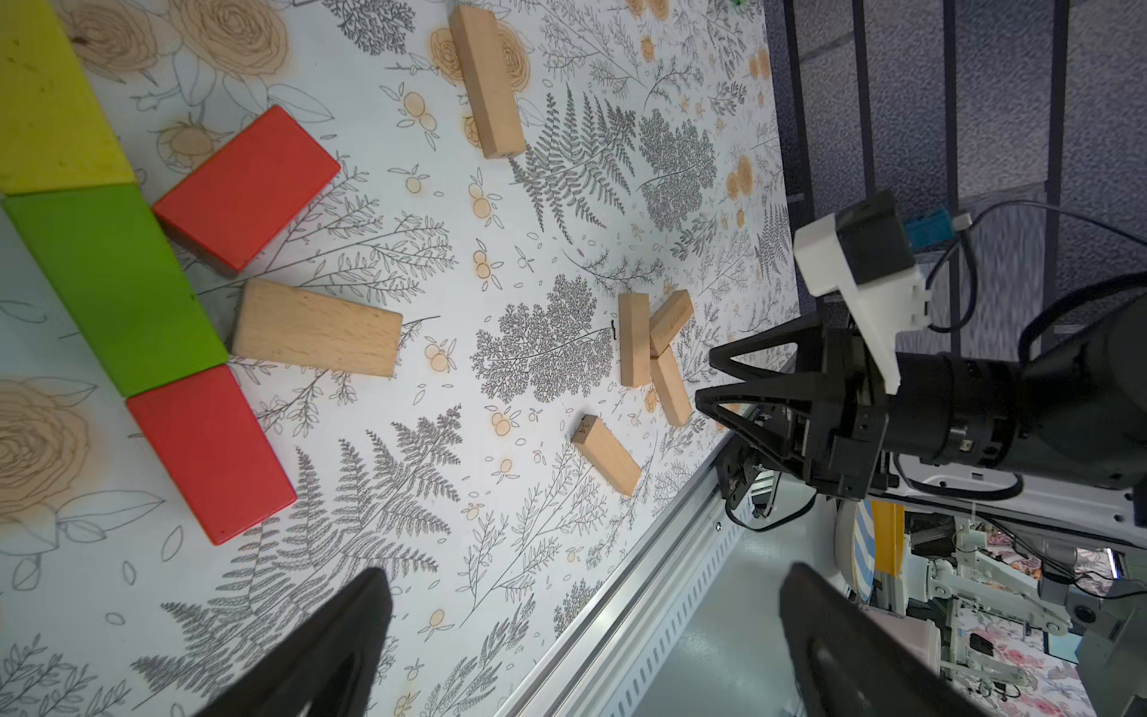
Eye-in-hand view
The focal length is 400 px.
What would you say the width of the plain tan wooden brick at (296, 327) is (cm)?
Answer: 2.8 centimeters
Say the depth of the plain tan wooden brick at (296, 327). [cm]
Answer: 16.3 centimeters
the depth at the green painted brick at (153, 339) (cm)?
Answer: 13.5 centimeters
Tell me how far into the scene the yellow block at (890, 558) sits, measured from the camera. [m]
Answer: 0.884 meters
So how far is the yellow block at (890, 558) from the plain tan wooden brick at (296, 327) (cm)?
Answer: 115.9 centimeters
